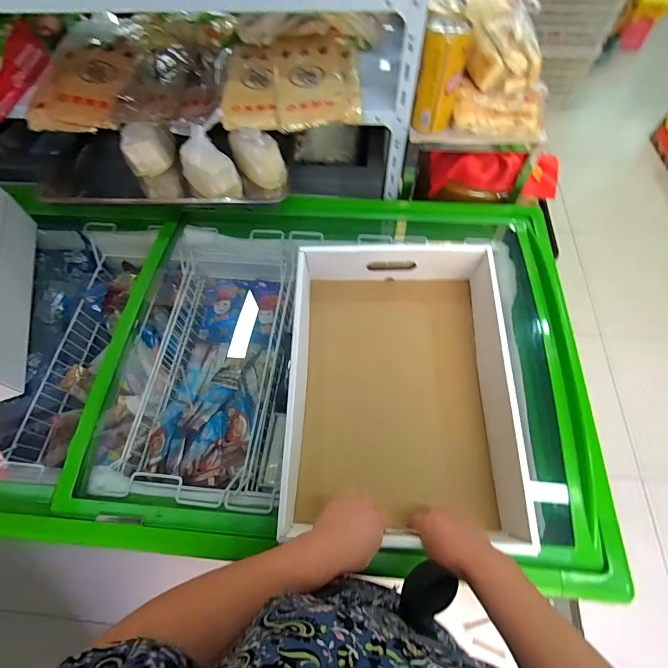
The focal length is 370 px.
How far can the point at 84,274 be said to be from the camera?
1095mm

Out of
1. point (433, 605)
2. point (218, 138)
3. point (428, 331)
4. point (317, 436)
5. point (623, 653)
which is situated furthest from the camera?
point (623, 653)

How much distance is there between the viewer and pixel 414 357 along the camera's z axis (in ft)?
2.29

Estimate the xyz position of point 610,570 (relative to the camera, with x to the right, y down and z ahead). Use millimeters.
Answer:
(413, 353, 547)

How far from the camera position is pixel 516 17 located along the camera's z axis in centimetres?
71.1

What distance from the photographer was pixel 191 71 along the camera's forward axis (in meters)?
0.87

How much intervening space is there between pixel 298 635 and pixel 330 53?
1.07 meters

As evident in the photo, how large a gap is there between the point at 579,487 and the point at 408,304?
1.390ft

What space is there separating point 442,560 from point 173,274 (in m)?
0.97

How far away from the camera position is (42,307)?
0.99 meters

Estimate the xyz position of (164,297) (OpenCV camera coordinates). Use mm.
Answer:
(-495, -107, 1068)

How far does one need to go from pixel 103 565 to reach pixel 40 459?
915 mm

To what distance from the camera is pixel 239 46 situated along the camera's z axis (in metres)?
0.93

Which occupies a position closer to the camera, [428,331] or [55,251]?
[428,331]

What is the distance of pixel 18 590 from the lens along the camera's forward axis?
53.85 inches

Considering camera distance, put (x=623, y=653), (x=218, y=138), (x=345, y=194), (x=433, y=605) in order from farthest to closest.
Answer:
(x=623, y=653)
(x=345, y=194)
(x=218, y=138)
(x=433, y=605)

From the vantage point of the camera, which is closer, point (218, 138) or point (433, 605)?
point (433, 605)

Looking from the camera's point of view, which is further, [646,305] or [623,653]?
[646,305]

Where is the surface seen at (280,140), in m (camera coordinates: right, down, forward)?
(-0.124, -0.452, 0.856)

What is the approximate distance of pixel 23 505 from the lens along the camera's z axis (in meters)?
0.69

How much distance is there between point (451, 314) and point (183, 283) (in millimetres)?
734

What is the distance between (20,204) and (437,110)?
97.0cm

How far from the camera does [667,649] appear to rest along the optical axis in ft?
3.80
